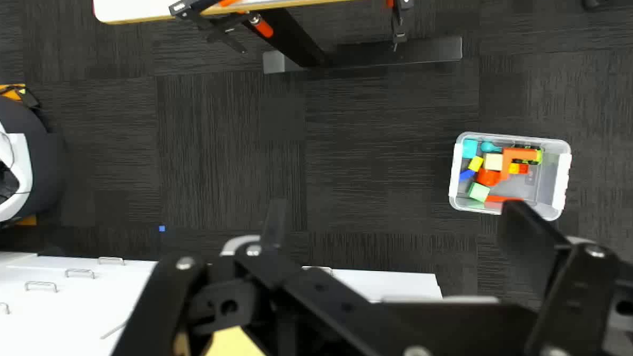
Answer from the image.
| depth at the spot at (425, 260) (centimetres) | 135 |
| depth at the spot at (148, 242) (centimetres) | 160 |
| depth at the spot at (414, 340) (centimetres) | 7 |
